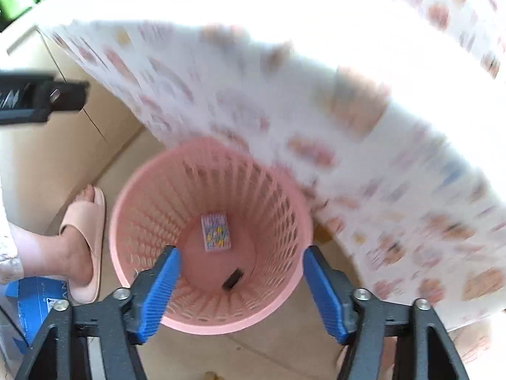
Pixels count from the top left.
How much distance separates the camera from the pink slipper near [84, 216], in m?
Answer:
0.403 meters
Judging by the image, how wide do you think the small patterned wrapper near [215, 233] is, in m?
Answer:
0.053 meters
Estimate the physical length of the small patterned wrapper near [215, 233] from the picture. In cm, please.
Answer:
7.5 centimeters
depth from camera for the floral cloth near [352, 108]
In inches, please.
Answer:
2.7 inches
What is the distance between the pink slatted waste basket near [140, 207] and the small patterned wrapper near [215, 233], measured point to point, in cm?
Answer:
18.1 centimeters
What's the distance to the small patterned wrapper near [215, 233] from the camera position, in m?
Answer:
0.438 meters
